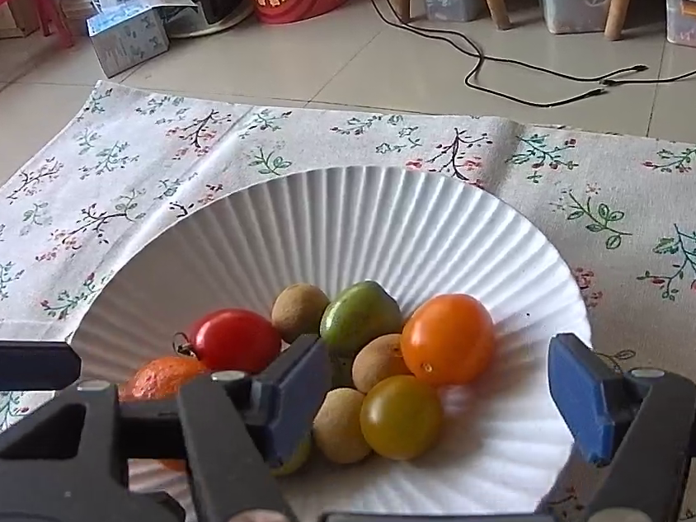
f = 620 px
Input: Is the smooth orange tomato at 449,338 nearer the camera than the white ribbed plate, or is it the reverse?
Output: the smooth orange tomato
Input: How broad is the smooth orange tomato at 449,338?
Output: 1.3 inches
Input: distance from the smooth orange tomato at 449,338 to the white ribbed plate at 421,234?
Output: 2.9 inches
